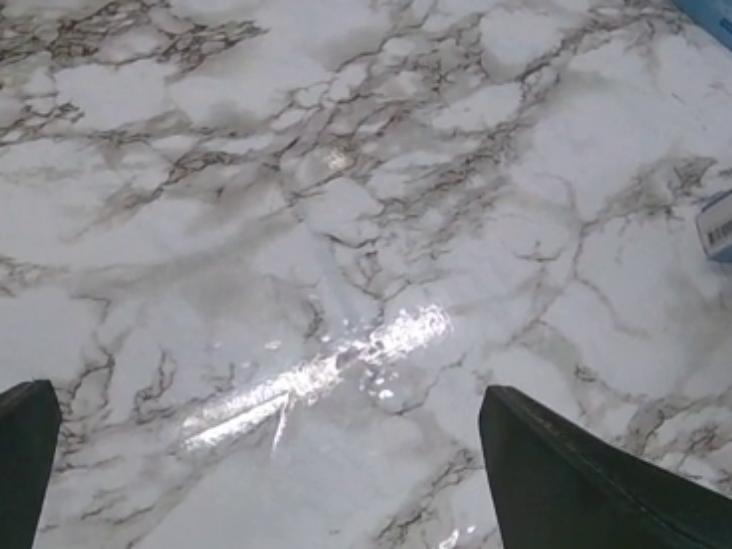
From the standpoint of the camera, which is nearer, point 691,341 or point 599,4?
point 691,341

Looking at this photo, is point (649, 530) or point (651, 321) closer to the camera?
point (649, 530)

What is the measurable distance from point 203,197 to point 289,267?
56mm

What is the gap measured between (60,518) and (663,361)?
13.03 inches

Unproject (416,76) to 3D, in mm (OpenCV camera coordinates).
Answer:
(30, -119, 478)

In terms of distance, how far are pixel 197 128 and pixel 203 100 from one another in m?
0.019

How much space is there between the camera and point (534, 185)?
47.3 centimetres

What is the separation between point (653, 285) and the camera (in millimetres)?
475

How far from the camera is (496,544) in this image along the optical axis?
0.372m

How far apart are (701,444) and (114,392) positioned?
31.4cm

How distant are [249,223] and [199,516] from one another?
5.80 inches

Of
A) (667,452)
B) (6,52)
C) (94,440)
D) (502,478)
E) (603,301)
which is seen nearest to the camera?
(502,478)

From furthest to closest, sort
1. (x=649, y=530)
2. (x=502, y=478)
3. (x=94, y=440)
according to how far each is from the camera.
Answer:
(x=94, y=440) → (x=502, y=478) → (x=649, y=530)

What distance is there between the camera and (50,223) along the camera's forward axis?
357 millimetres

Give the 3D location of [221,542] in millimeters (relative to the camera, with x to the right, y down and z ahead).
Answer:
(-62, 115, 327)

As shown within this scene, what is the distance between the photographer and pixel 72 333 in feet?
1.116

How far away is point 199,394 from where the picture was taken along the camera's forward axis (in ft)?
1.146

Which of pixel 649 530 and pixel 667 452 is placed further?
pixel 667 452

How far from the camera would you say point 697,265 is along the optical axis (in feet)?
1.618

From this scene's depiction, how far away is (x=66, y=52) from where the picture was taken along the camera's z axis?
39.9 cm

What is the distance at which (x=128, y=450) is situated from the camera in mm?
328

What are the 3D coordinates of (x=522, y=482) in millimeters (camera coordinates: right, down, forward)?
(24, 32, 122)

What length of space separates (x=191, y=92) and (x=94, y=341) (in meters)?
0.151
